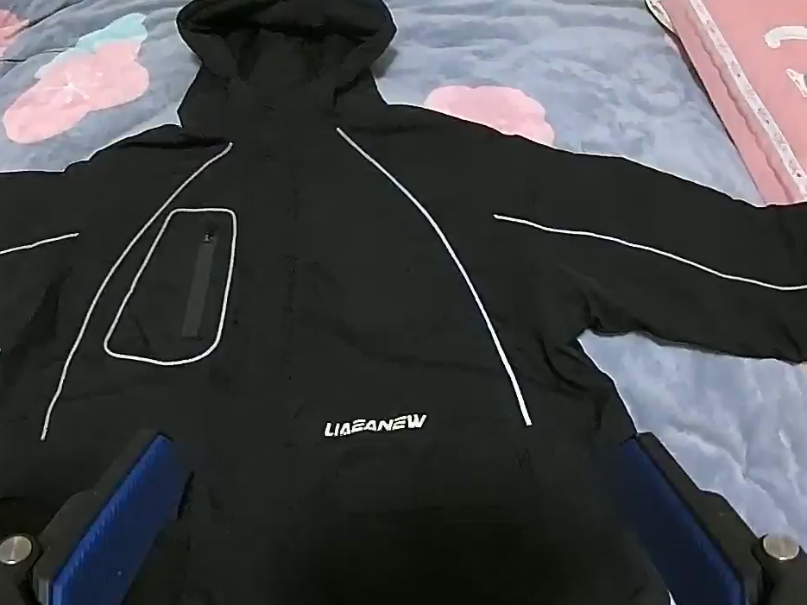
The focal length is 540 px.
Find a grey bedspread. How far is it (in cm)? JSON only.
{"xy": [564, 31], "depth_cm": 72.8}
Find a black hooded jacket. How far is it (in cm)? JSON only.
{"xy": [400, 603], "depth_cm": 30.7}
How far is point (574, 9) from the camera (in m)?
0.75
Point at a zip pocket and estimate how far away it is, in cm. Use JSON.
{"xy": [170, 319], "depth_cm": 44.0}
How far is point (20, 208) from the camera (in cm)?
48.4
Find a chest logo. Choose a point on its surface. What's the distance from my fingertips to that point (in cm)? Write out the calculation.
Where the fingertips would meet: pixel (400, 429), depth ≈ 12.9 cm
Chest logo: pixel (400, 420), depth ≈ 39.1 cm
Forward = object depth − fingertip depth = 39.1 − 12.9 = 26.2 cm
Right of the fingertips ≈ 0.2 cm
Down from the fingertips ≈ 6.7 cm
Distance = √(forward² + right² + down²) = √(26.2² + 0.2² + 6.7²) = 27.0 cm
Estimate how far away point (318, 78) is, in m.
0.60
